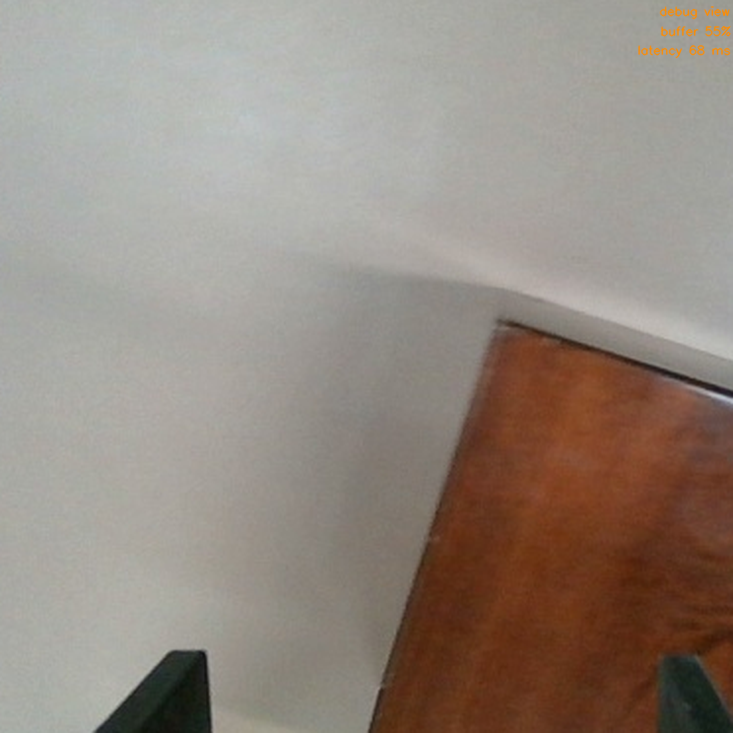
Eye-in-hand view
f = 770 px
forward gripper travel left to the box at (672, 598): 8 inches
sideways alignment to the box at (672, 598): right by 4 inches
